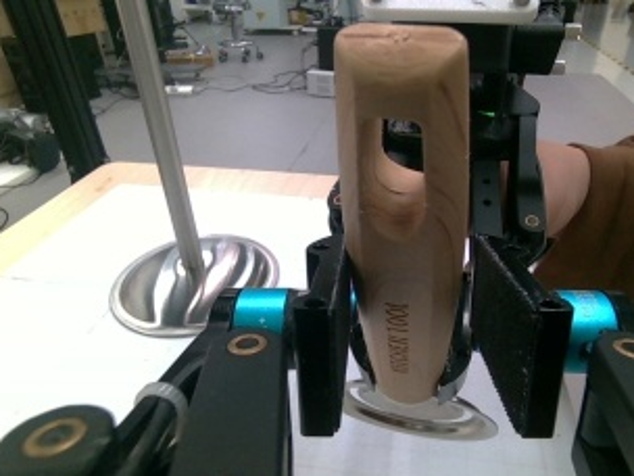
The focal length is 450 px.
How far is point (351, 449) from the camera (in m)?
0.282
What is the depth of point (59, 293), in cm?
39.8
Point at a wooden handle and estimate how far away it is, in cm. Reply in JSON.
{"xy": [401, 63], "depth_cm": 7.7}
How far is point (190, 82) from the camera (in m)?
3.121
